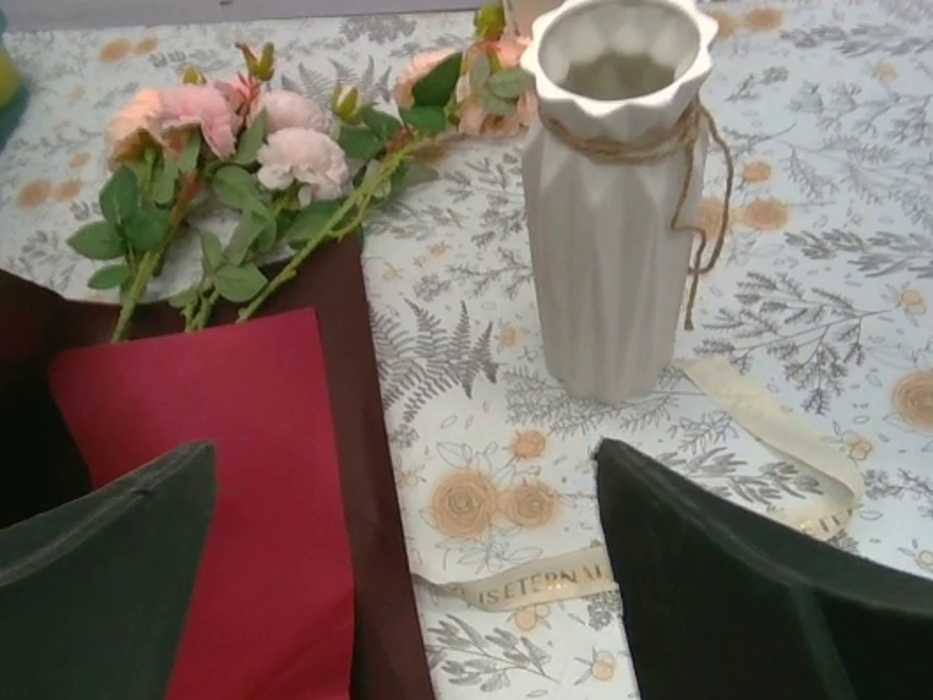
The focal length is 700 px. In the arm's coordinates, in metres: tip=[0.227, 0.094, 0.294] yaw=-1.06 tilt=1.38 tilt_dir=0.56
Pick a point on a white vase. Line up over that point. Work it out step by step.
White vase: at (618, 59)
Where the gripper would land: (531, 636)
Error right in the image ≈ 0.071 m
Error up in the image ≈ 0.194 m
Image right, in the arm's axes = (cos(yaw), sin(yaw)) = (cos(-1.06), sin(-1.06)) = (0.489, -0.872)
Image up, in the arm's axes = (-sin(yaw), cos(yaw)) = (0.872, 0.489)
Move = error right * image right + error up * image up = 0.071 * (0.489, -0.872) + 0.194 * (0.872, 0.489) = (0.204, 0.033) m
New position = tip + move = (0.227, 0.094) + (0.204, 0.033) = (0.431, 0.127) m
Length of the move = sqrt(0.204^2 + 0.033^2) = 0.207 m
Lined up already (within 0.02 m)? 0.207 >= 0.02, so no
